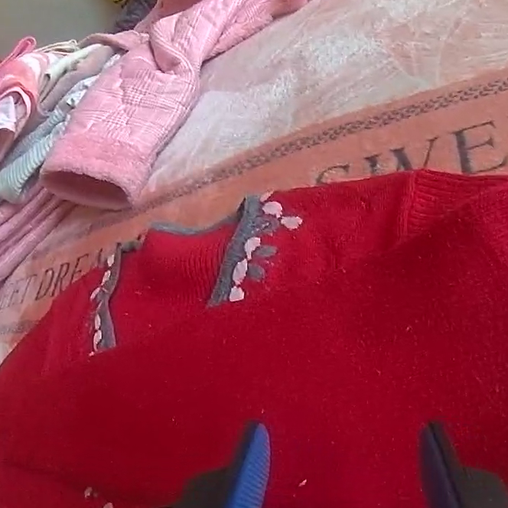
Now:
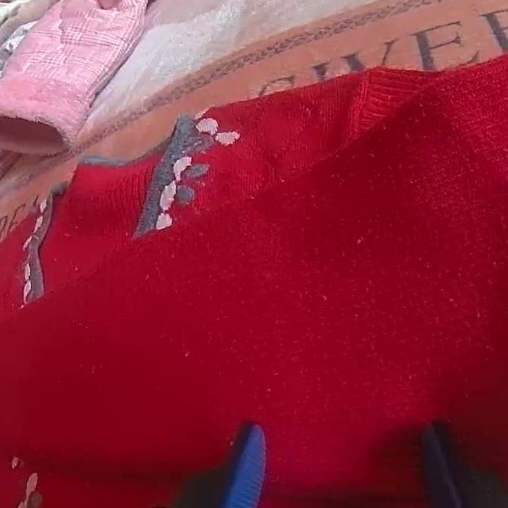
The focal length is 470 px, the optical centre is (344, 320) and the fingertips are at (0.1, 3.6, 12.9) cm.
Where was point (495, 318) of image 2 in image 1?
out of view
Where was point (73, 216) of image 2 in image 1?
[145, 276]
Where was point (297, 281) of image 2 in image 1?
[357, 357]
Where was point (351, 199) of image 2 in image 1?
[401, 293]
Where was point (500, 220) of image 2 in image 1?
out of view
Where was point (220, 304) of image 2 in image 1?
[291, 372]
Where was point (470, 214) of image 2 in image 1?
[494, 311]
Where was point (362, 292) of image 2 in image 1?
[409, 369]
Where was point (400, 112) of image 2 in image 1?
[442, 224]
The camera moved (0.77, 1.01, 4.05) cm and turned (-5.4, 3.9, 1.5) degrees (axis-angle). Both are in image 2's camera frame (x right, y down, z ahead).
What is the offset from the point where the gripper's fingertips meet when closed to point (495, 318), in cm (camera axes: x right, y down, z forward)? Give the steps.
Match in image 1: out of view, so can't triangulate
Depth by eye ≈ 11.8 cm
Right of the camera = (x - centre x) · depth / focal length = (495 - 344) · 11.8 / 470 = 3.8 cm
Down from the camera = (y - centre y) · depth / focal length = (318 - 320) · 11.8 / 470 = -0.1 cm
From the fingertips = (right, down, depth) - fingertips = (3.8, -0.1, 11.8) - (0.1, 3.6, 12.9) = (3.7, -3.7, -1.1) cm
Would the fingertips close on that exact spot? no
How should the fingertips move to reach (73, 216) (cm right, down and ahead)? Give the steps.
Match in image 1: (145, 276)
Lens distortion: too large to triangulate
Depth by eye ≈ 25.0 cm
Right of the camera ≈ -16.7 cm
Down from the camera ≈ -6.4 cm
From the fingertips = (right, down, depth) - fingertips = (-16.7, -6.4, 25.0) - (0.1, 3.6, 12.9) = (-16.8, -10.0, 12.1) cm
Would the fingertips close on that exact spot? no
